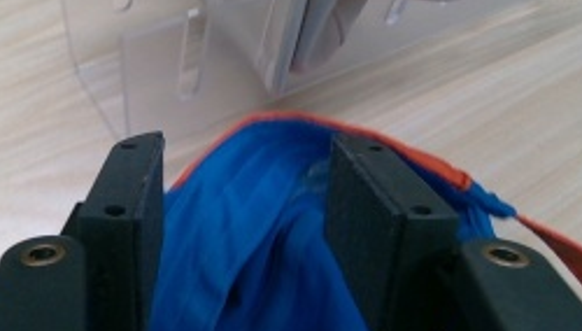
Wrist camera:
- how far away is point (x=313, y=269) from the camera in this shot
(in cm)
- 16.6cm
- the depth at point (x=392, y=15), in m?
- 0.262m
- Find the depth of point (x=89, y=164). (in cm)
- 21.1cm
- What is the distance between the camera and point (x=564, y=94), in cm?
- 30.4cm
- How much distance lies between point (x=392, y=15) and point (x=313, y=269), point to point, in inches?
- 5.9in
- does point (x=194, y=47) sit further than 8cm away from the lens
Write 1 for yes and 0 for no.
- 1
